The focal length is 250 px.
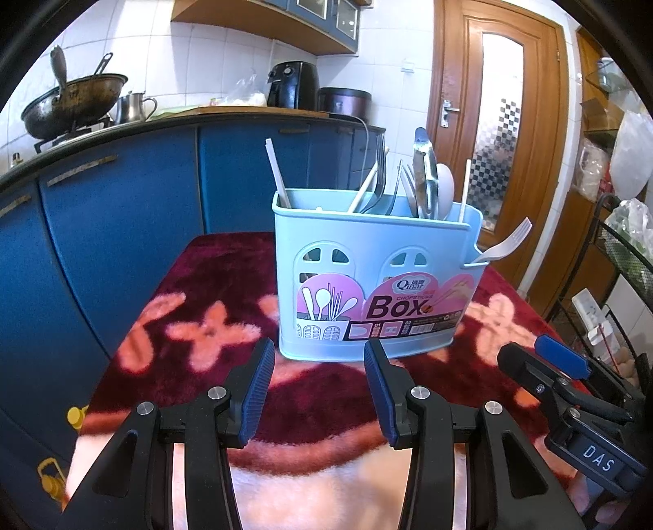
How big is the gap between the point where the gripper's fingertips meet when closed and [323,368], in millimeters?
96

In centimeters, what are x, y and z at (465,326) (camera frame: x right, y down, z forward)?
(17.6, 5.8, 26.8)

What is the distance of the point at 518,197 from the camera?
3.566 feet

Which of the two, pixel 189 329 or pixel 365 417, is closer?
pixel 365 417

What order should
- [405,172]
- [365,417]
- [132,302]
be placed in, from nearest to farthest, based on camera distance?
1. [365,417]
2. [405,172]
3. [132,302]

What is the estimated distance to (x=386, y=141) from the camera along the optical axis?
1.37m

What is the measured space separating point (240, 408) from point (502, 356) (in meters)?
0.14

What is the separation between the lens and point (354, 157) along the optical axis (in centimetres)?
118.8

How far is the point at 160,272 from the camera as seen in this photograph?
0.52m

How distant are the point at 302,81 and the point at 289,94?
0.295ft

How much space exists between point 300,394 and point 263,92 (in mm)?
1132

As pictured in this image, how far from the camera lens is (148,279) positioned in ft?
1.61

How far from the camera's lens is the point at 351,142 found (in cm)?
109.9

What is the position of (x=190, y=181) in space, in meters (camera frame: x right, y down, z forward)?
(-0.308, -0.230, 0.505)

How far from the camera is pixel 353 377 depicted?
8.17 inches

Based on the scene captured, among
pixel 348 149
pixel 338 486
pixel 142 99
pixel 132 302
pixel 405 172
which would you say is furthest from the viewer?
pixel 348 149

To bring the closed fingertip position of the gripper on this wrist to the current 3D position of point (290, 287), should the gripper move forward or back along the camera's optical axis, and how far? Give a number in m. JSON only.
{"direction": "forward", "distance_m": 0.054}

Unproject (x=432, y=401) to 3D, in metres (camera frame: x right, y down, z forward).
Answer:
(0.037, 0.041, 0.071)

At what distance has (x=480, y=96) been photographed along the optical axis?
3.016 ft

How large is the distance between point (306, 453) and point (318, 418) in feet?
0.10

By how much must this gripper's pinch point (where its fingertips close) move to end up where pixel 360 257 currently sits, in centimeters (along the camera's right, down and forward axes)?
(2.6, -5.0, 3.9)

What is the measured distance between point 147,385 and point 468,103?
1.68m

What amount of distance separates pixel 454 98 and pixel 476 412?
1.59 metres

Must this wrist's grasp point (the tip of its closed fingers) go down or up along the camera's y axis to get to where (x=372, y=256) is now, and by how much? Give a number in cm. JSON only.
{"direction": "up", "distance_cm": 5.0}

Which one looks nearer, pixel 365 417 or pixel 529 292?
pixel 365 417

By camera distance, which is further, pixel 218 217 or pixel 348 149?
pixel 348 149

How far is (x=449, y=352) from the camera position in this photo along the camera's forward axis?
0.773 feet
